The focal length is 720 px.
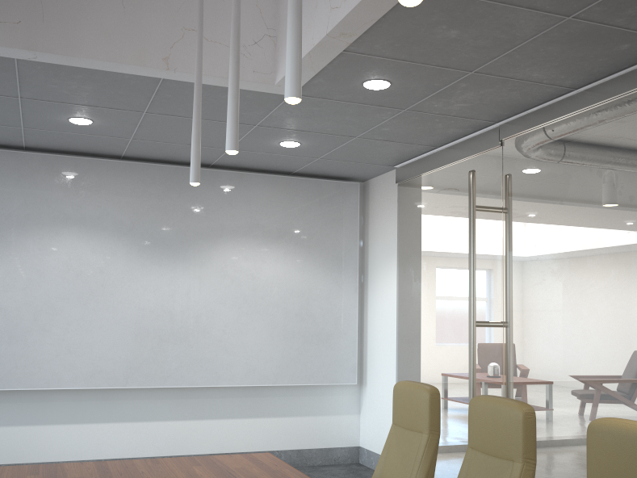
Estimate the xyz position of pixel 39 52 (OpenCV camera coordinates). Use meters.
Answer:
(-1.86, -1.24, 4.82)

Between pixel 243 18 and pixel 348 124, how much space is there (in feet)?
5.02

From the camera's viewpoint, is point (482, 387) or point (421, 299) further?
point (421, 299)

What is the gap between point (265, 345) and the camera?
825 cm

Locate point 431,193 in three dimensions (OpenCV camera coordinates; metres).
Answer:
(1.17, -0.47, 7.44)

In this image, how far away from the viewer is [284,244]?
27.8ft

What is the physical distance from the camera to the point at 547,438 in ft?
18.1

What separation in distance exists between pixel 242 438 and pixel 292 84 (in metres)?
6.15

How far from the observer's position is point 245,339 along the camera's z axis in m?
8.17

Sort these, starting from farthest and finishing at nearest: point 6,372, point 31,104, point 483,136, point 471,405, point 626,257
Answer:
point 6,372
point 483,136
point 31,104
point 626,257
point 471,405

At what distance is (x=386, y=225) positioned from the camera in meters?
8.45

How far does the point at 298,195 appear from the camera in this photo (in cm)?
858

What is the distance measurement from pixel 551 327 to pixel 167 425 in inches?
176

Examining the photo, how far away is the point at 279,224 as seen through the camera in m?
8.46

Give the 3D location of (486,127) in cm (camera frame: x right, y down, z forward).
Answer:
(151, -101, 649)

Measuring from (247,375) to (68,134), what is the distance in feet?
10.7

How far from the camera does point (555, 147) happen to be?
5669 millimetres

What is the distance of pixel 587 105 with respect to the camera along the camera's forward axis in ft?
17.4

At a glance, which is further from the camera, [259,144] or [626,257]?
[259,144]

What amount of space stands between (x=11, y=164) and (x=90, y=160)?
78cm

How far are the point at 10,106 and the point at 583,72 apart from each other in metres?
4.61

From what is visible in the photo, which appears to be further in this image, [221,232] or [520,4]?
[221,232]

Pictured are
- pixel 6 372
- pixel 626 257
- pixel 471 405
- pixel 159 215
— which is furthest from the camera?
pixel 159 215
